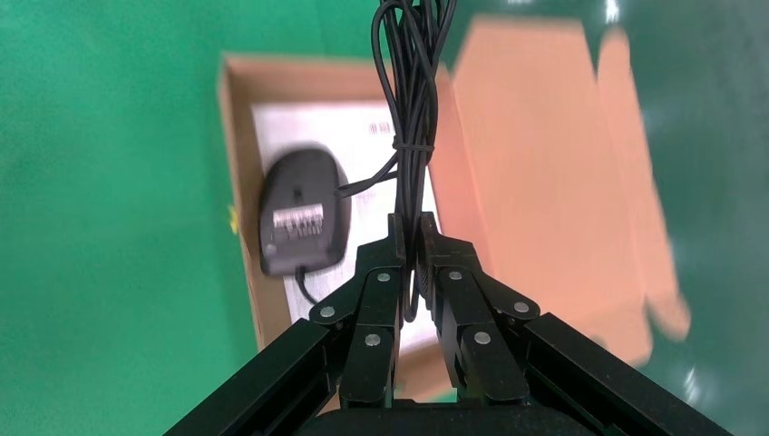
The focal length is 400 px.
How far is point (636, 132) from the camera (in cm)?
42.5
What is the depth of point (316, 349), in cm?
9.0
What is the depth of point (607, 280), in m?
0.366
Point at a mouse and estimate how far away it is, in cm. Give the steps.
Location: (303, 209)
Opposite edges: (304, 147), (304, 272)
Size in the image = 272 - 147 = 125 px
True size ~ 8.8 cm
Distance = focal length * true size / size in the image = 400 * 8.8 / 125 = 28.2 cm
